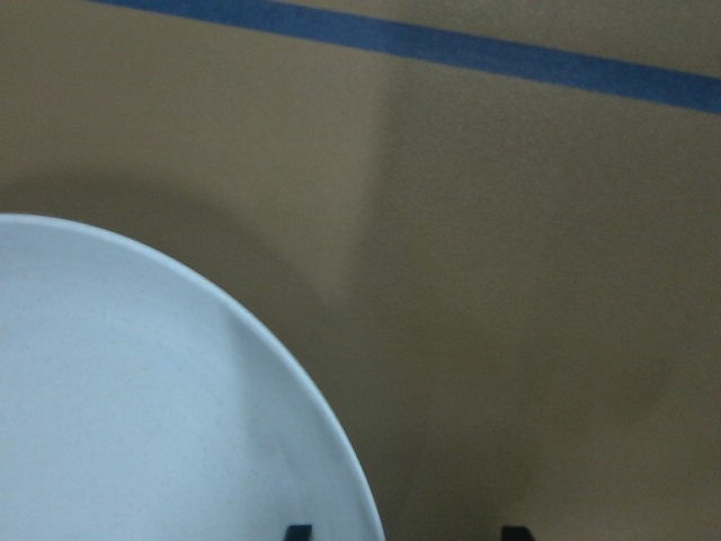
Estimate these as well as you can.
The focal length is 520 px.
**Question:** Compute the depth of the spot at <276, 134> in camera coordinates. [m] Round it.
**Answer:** around 0.17 meters

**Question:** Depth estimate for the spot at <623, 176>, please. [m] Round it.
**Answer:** around 0.16 meters

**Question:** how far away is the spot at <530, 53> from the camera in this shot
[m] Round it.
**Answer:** around 0.16 meters

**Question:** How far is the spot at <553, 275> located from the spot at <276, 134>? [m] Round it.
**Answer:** around 0.10 meters

